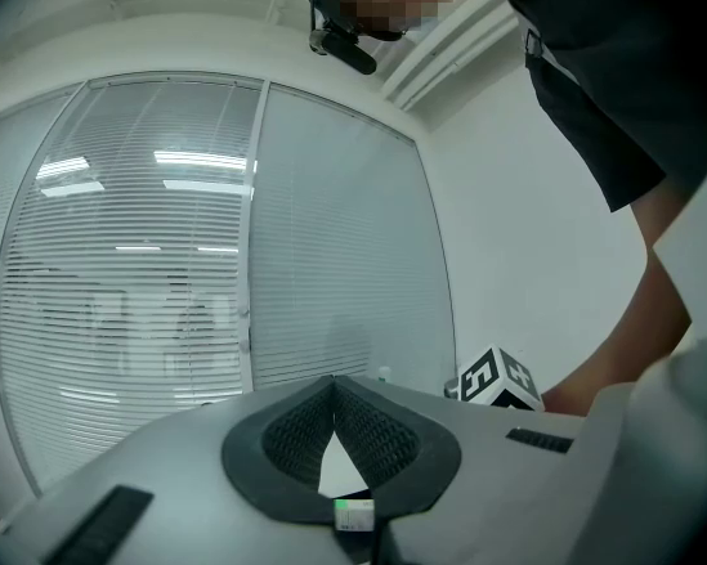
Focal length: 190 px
point <162, 382> distance to camera:
370 mm
distance point <162, 382> to point <300, 179>:
874 mm
point <301, 332> depth:
631 mm
point <450, 182> depth (from camera):
1207 mm
